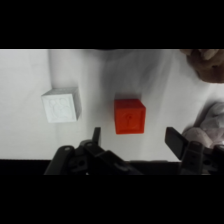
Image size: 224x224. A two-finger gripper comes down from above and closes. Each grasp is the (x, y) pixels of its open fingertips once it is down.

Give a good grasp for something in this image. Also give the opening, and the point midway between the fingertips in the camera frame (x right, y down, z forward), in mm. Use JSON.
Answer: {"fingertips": [[45, 92], [84, 112]], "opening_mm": 88, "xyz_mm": [-97, -22, 251]}

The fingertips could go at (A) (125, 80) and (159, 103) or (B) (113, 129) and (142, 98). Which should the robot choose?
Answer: B

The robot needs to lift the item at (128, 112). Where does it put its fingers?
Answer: [[110, 115], [146, 114]]

